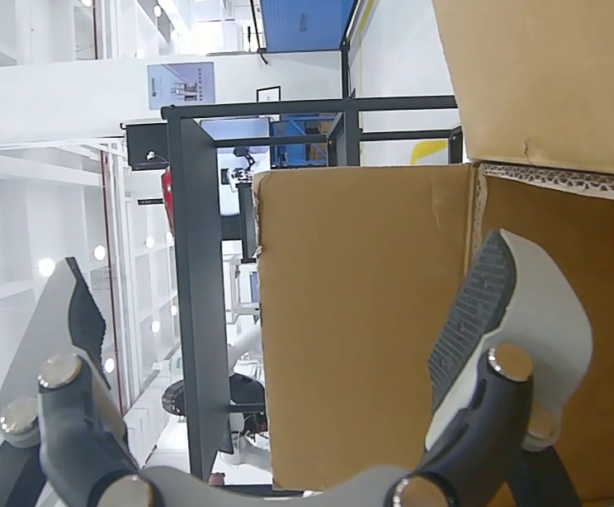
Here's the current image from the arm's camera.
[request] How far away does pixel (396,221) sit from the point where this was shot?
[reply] around 22.2 cm
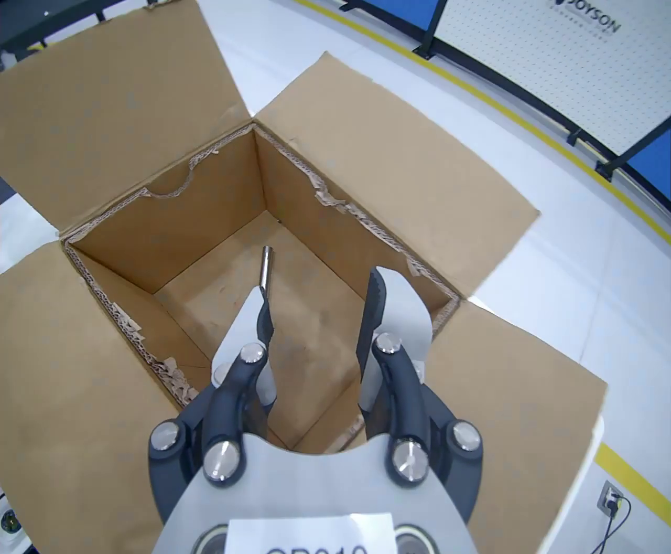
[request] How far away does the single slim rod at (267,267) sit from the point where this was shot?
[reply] around 38.4 cm
